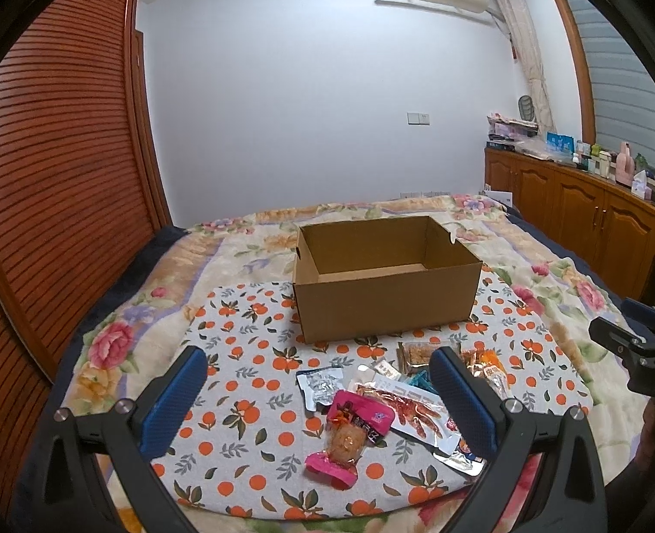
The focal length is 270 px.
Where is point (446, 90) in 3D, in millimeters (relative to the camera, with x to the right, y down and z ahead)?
(904, -1326, 1529)

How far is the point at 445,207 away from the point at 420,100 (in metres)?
1.09

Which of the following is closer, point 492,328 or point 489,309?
point 492,328

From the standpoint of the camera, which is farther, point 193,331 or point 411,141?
point 411,141

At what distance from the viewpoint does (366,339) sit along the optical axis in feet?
1.43

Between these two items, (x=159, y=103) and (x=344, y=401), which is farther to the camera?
(x=159, y=103)

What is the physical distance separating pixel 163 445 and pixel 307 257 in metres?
0.50

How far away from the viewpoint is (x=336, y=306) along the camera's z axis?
1.307 ft

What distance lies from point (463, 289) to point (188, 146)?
1.98 metres

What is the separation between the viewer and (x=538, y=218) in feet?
4.21

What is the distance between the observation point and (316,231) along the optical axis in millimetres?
589

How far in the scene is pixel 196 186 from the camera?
70.18 inches

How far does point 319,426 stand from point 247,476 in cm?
11.5

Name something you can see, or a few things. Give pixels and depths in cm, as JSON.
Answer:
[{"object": "silver packet", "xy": [320, 385], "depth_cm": 33.9}, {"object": "cloth", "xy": [244, 375], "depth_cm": 38.1}, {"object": "pink packet", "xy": [350, 435], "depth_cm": 25.4}]

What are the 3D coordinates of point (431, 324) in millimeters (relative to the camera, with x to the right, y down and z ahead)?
(184, 102, 437)

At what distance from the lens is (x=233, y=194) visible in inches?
72.64

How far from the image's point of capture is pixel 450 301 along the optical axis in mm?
413

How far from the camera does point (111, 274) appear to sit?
2.000 ft
